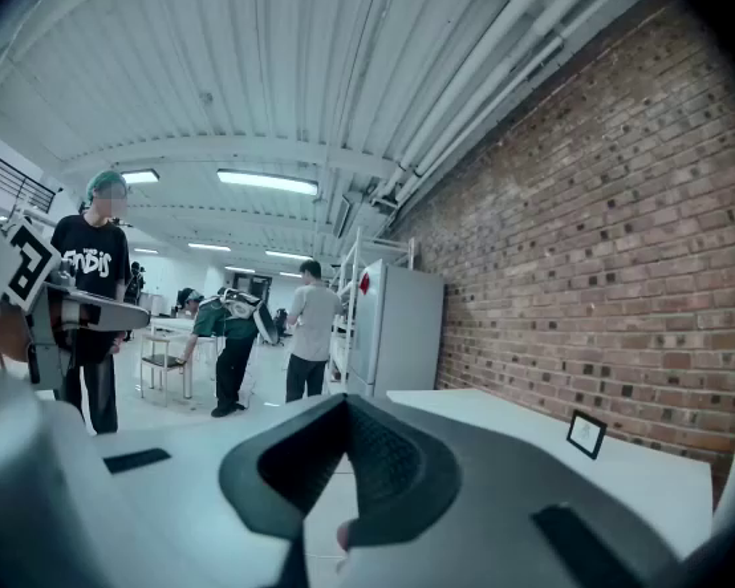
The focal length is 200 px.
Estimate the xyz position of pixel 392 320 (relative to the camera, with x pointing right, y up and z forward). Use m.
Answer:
(0.166, -0.179, 1.344)

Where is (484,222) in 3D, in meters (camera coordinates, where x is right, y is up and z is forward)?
(0.811, 0.491, 1.256)

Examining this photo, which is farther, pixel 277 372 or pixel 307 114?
pixel 277 372

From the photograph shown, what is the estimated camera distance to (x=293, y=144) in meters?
1.824

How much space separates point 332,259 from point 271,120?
10.192ft

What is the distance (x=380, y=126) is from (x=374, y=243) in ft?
3.936

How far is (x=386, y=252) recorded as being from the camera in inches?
85.76

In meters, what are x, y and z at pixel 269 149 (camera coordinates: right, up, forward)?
(-1.025, 1.586, 1.763)

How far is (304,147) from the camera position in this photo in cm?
185.6

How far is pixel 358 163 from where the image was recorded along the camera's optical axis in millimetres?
2007

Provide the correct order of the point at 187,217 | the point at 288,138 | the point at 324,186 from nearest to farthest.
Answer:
the point at 288,138, the point at 324,186, the point at 187,217

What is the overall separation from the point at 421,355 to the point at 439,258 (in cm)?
86.3

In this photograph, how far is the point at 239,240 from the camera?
4.196 metres

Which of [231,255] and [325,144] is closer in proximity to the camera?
[325,144]

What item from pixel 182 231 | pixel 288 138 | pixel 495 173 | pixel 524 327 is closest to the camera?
pixel 524 327

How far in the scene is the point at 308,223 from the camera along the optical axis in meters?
3.678

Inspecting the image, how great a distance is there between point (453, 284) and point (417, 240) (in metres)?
0.845

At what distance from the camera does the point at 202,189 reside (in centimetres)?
249.4

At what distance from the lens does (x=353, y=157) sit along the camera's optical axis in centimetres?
199.1

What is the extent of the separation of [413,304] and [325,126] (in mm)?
1930

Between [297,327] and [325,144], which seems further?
[325,144]

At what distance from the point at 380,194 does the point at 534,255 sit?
1823 millimetres

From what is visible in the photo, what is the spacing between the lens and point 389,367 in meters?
1.312
